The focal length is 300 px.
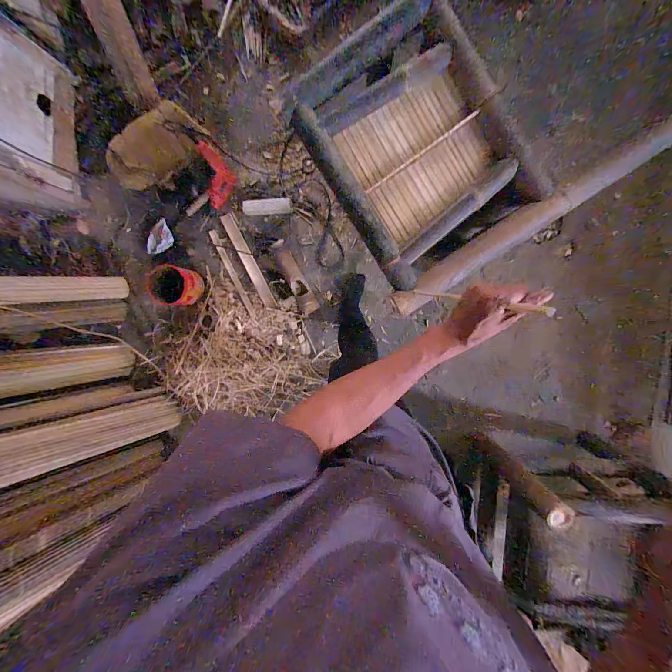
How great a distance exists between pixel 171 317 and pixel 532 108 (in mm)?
1295

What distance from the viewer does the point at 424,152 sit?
2.327 ft

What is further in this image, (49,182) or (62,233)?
(62,233)

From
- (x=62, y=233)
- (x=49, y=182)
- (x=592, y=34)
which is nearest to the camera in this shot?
(x=592, y=34)

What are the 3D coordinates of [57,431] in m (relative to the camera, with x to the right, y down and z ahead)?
(-0.981, 0.337, 1.046)

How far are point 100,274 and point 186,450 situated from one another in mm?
854

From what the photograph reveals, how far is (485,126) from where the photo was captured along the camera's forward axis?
693 millimetres

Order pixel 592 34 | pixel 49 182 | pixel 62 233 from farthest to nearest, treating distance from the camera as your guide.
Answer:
pixel 62 233 → pixel 49 182 → pixel 592 34

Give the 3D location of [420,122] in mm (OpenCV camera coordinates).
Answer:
(204, -515, 715)

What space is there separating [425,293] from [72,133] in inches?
50.39

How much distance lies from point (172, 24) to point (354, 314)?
3.700 feet

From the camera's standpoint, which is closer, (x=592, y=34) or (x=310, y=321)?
(x=592, y=34)

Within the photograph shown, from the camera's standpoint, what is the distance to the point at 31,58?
2.728 ft

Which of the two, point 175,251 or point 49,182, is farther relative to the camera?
point 175,251

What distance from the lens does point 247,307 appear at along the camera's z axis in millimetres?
1204

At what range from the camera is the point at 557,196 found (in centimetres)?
69.1

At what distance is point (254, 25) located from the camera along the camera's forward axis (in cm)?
100.0

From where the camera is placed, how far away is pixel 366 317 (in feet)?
3.992

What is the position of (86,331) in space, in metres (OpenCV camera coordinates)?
(-1.117, -0.020, 1.330)

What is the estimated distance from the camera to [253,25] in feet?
3.280

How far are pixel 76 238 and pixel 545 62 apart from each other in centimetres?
144.7

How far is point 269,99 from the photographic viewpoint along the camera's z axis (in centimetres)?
109.1

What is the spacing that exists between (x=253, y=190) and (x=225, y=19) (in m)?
0.518
